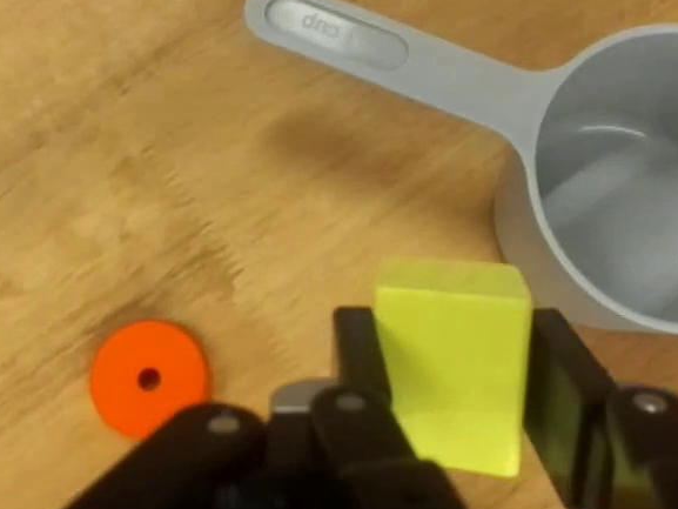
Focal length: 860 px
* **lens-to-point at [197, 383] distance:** 26.4cm.
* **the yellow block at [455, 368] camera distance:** 15.7cm.
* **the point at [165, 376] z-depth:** 26.3cm.
